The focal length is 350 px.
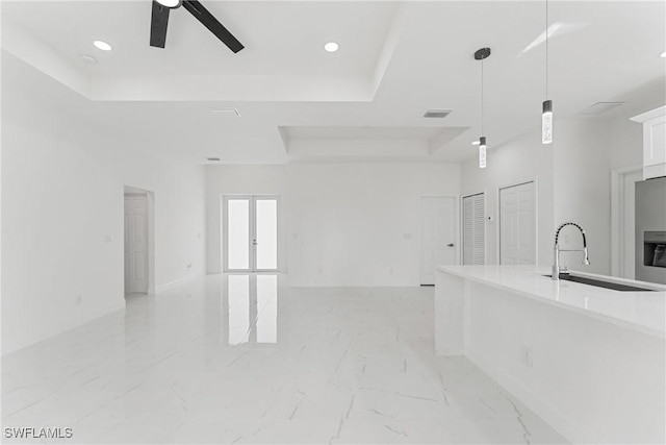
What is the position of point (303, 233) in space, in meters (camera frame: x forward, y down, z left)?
(7.45, 0.24, 0.63)

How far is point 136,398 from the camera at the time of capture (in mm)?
2584

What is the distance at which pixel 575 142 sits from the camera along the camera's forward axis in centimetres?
451

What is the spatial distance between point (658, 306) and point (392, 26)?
2.45m

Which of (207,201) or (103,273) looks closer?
(103,273)

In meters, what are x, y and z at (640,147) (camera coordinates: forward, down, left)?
(4.05, -0.87, -3.56)

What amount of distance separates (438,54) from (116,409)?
139 inches

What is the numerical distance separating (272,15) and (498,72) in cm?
200

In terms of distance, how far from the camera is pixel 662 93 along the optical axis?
3586mm

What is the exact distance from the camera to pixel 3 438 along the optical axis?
2117 millimetres

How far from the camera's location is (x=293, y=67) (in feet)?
11.6

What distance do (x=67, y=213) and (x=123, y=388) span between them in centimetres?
269

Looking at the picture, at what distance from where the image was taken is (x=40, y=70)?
3.10 m

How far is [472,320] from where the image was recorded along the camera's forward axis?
3.42 metres

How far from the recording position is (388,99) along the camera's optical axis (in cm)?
371

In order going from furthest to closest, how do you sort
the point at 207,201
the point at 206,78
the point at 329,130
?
the point at 207,201, the point at 329,130, the point at 206,78

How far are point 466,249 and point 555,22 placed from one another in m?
5.30

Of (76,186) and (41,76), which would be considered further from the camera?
(76,186)

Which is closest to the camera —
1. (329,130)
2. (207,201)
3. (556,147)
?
(556,147)

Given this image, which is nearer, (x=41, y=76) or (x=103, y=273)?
(x=41, y=76)

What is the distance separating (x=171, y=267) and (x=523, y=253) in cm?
654

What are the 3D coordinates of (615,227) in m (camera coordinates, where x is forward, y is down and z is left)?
(4.43, 0.07, -3.57)

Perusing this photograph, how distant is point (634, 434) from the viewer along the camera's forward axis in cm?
174
